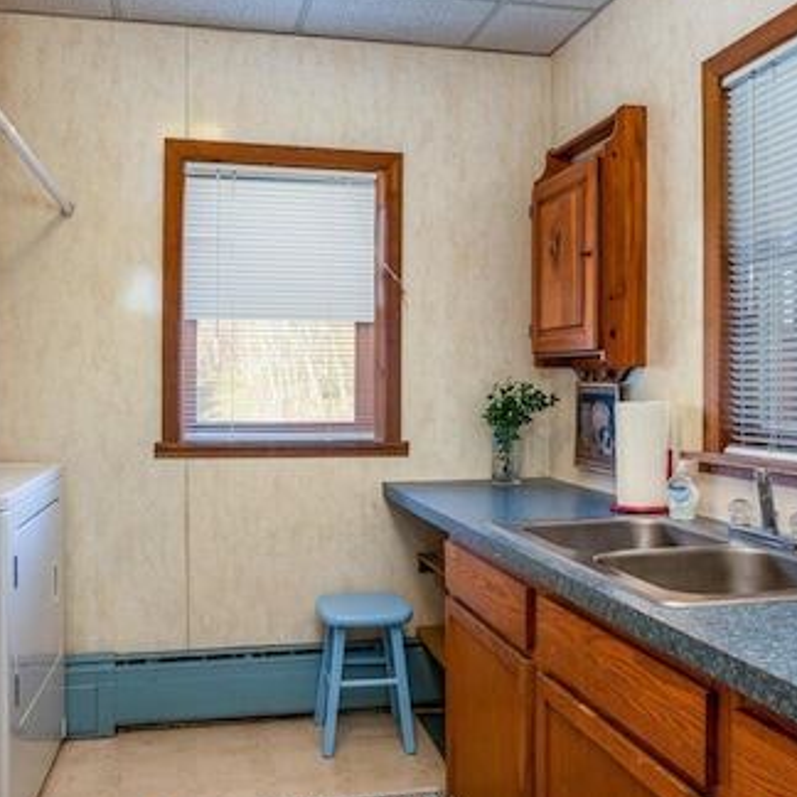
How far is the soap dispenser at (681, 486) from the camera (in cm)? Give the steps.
Edges: (683, 459), (683, 521)
True size ~ 16.5 cm
Apparent size = 521 - 459 = 62 px
Focal length ~ 920 px
Depth = focal length * true size / apparent size = 920 * 16.5 / 62 = 244.8 cm
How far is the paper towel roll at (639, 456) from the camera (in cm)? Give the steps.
Edges: (642, 400), (642, 514)
True size ~ 32.1 cm
Apparent size = 514 - 400 = 114 px
Depth = focal length * true size / apparent size = 920 * 32.1 / 114 = 259.1 cm
